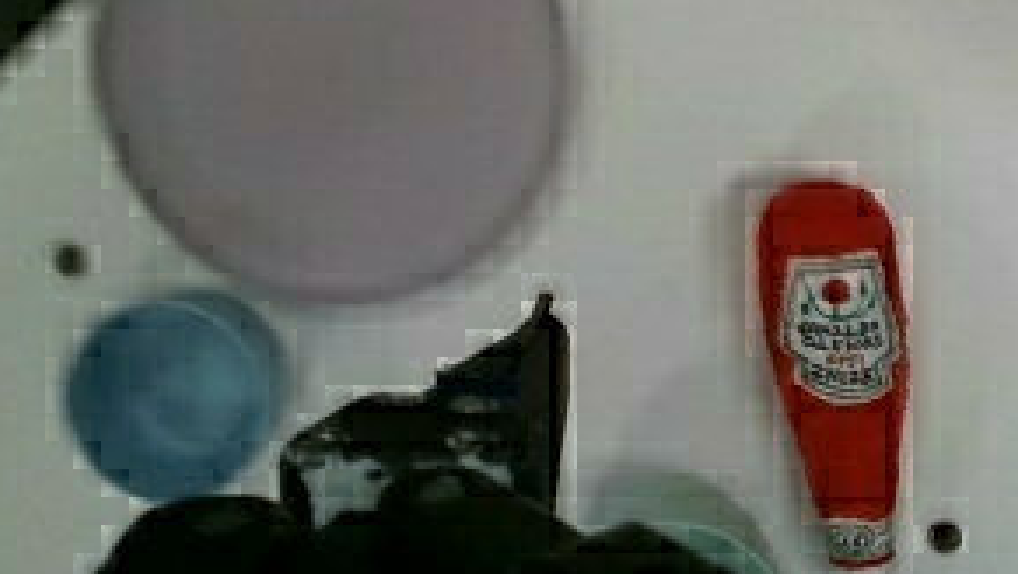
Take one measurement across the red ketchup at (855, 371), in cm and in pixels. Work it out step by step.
Actual size ≈ 6.2 cm
Endpoints: (777, 384), (908, 364)
Size in pixels = √((908 − 777)² + (384 − 364)²) = 133 px
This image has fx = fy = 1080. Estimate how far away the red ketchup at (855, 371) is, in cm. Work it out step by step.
Depth = focal length × actual size / size in pixels = 1080 × 6.2 / 133 = 50.3 cm
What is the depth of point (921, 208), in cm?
55.0
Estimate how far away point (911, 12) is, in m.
0.545
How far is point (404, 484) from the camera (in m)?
0.104
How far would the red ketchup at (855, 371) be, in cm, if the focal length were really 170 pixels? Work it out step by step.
Depth = focal length × actual size / size in pixels = 170 × 6.2 / 133 = 7.9 cm
